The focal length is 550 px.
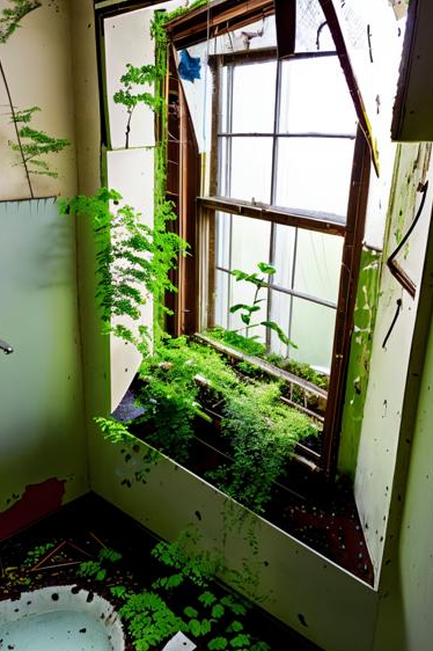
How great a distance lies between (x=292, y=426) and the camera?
6.55ft

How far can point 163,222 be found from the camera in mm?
2278

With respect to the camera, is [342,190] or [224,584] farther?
[224,584]

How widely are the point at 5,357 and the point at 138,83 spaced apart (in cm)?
125

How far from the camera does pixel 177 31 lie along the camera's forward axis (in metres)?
2.14

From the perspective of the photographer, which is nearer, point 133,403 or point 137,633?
point 137,633

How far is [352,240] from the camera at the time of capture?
5.97 ft

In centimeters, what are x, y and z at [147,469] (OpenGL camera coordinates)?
(-31, -64, -247)

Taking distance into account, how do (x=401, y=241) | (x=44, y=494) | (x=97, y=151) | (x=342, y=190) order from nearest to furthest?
(x=401, y=241) → (x=342, y=190) → (x=97, y=151) → (x=44, y=494)

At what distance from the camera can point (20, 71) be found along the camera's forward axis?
2072mm

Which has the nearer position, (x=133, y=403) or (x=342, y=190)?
(x=342, y=190)

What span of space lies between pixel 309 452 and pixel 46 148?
158cm

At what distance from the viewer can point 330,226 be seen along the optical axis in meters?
1.89

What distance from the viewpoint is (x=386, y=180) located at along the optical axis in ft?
5.56

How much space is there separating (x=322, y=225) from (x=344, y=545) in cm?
108

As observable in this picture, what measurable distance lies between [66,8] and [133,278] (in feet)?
3.58

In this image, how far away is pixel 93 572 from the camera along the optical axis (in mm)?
2442

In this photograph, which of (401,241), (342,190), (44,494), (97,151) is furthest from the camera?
(44,494)

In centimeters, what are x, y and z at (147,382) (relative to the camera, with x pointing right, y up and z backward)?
(-31, -26, -247)

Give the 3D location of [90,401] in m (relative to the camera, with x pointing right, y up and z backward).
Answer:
(-0.61, -0.37, -2.68)

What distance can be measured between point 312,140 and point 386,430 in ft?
3.34

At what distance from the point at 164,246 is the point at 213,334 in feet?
1.42

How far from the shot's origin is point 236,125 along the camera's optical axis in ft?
7.13
